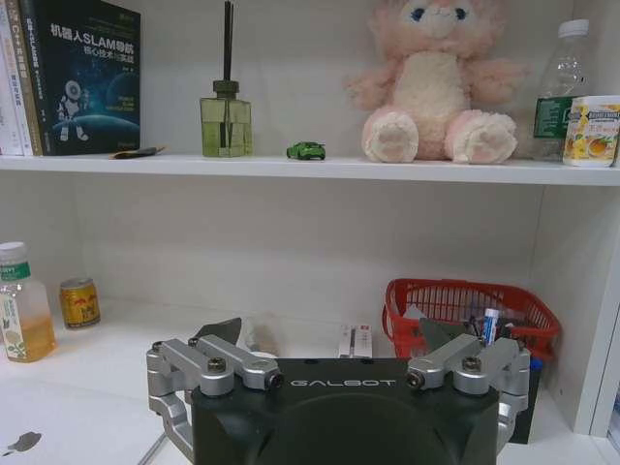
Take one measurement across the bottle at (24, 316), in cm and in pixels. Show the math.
Actual size ≈ 20.7 cm
Opposite edges: (13, 242), (32, 360)
Apparent size = √((32 − 13)² + (360 − 242)²) = 120 px
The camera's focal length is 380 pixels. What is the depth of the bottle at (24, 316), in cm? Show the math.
Depth = focal length × actual size ÷ apparent size = 380 × 20.7 ÷ 120 = 65.5 cm
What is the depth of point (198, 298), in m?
0.856
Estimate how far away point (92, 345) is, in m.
0.708
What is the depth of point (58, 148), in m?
0.628
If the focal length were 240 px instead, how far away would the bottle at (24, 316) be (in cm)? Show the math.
Depth = focal length × actual size ÷ apparent size = 240 × 20.7 ÷ 120 = 41.4 cm
